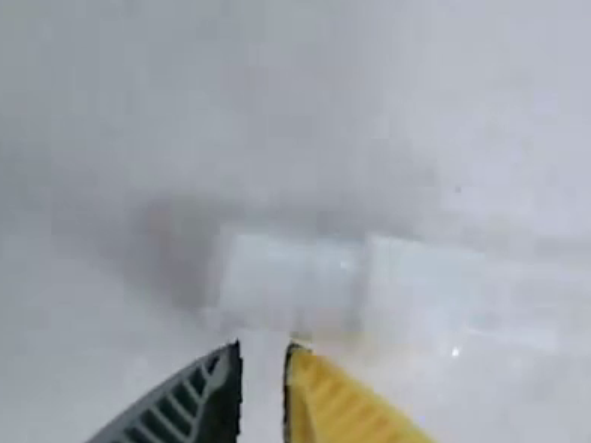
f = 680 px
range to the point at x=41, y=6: 14.5 cm
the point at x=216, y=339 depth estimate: 16.9 cm
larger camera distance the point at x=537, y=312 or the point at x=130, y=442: the point at x=537, y=312
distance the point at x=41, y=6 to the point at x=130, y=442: 9.3 cm
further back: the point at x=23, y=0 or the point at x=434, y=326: the point at x=434, y=326
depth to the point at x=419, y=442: 11.1 cm
